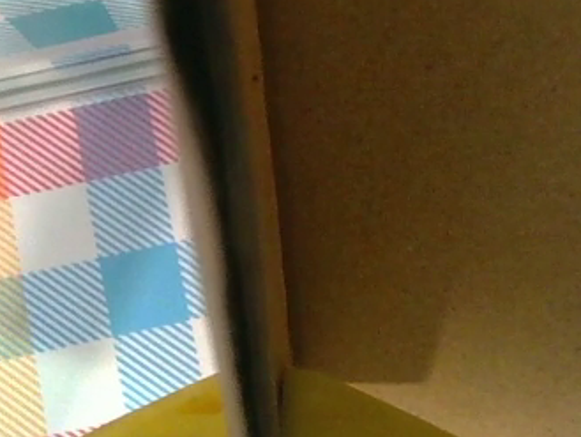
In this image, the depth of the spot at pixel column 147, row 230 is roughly 30 inches.
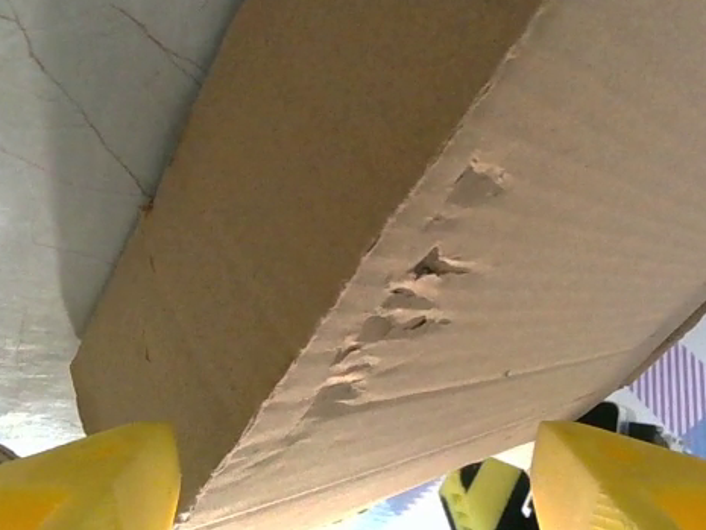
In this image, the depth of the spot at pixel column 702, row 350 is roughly 29 inches.
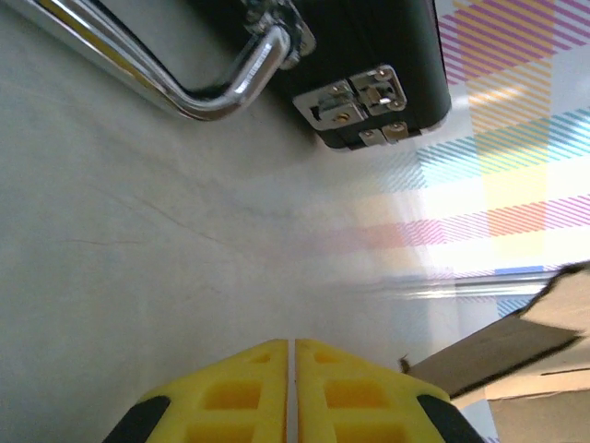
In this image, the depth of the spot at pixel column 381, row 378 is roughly 3 inches.
